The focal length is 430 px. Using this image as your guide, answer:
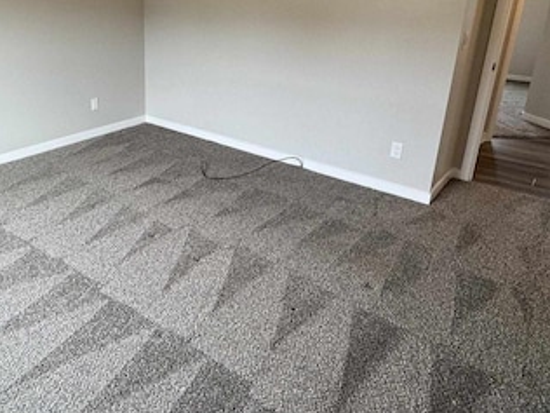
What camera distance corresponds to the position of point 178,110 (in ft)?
13.8

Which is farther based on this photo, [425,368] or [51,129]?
[51,129]

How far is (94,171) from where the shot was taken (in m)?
3.18

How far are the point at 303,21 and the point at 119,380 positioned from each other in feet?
9.01

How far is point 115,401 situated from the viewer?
62.5 inches

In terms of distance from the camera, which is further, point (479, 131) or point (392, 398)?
point (479, 131)

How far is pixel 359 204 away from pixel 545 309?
1092 millimetres

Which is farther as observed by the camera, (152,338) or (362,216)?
(362,216)

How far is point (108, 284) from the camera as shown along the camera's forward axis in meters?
2.09

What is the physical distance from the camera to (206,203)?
2.98 meters

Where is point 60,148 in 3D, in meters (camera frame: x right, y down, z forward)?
(-1.94, -0.50, 3.51)

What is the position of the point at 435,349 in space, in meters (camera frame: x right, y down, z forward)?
(0.59, 0.54, 2.12)

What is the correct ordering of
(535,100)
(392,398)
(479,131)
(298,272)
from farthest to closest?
(535,100) → (479,131) → (298,272) → (392,398)

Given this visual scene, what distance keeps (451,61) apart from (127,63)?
2.77 meters

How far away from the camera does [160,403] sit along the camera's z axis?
1620 mm

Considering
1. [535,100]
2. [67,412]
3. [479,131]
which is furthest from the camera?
[535,100]

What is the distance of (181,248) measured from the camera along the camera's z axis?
246cm

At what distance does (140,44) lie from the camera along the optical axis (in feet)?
13.2

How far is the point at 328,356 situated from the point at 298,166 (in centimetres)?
198

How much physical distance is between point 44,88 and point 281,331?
2.73 m

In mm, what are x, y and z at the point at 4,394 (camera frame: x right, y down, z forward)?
(-989, 683, 1511)

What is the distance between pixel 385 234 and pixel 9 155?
2861 millimetres

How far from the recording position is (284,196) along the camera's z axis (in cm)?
322
